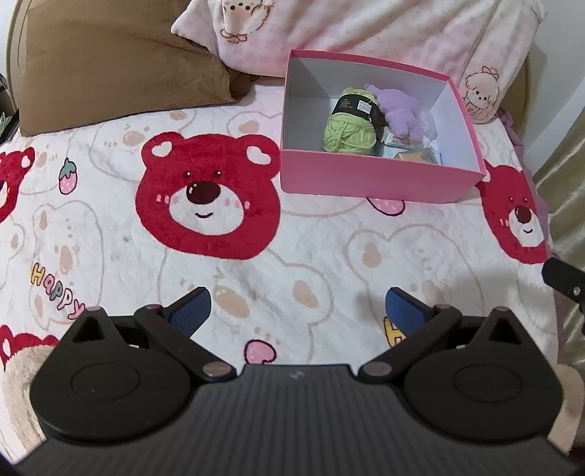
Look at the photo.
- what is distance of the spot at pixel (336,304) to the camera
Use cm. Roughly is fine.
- 34 cm
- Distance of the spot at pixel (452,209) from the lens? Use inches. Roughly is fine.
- 16 in
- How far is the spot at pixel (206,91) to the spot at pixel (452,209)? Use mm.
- 453 mm
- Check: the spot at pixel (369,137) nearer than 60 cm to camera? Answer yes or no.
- yes
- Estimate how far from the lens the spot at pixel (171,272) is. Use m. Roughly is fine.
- 0.34 m
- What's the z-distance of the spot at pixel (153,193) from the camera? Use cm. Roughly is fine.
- 38 cm
